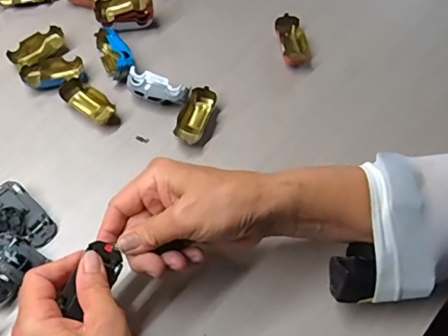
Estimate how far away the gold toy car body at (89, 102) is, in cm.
46.2
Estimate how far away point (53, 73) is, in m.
0.475
